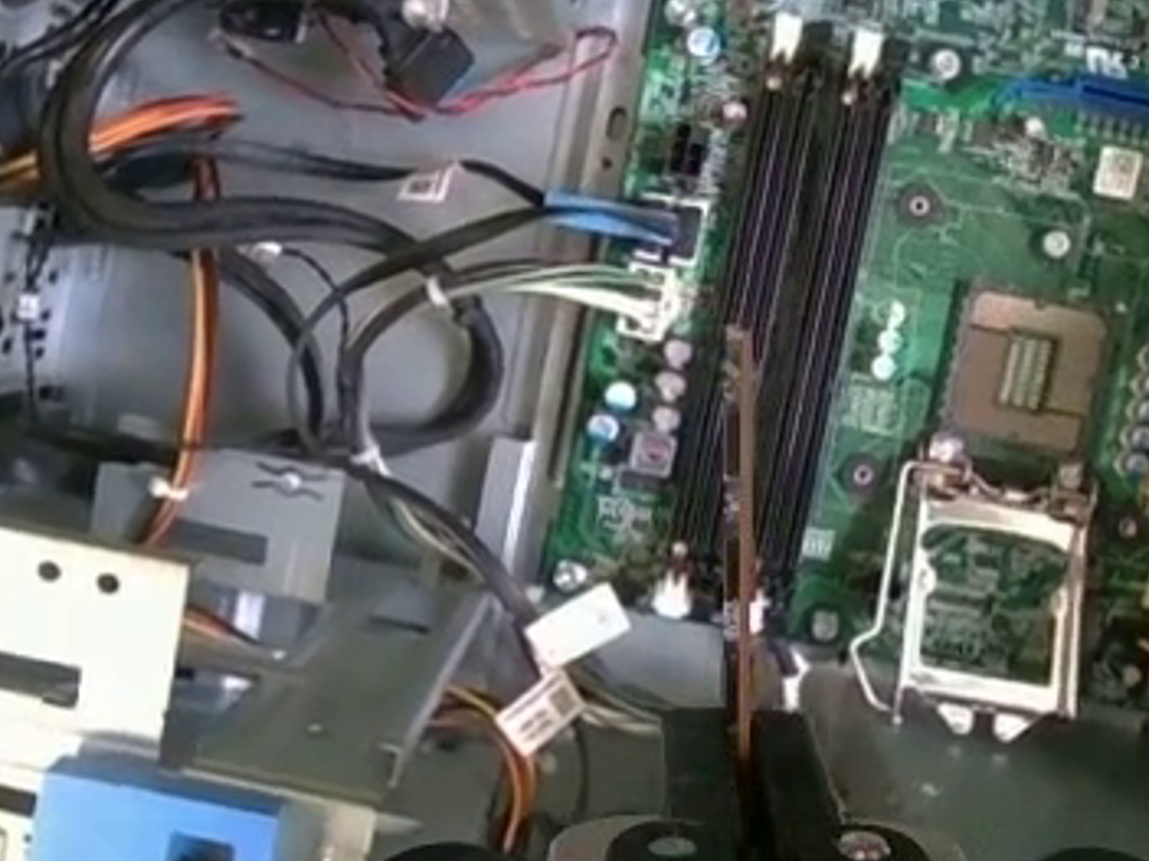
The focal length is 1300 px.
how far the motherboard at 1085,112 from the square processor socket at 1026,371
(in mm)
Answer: 72
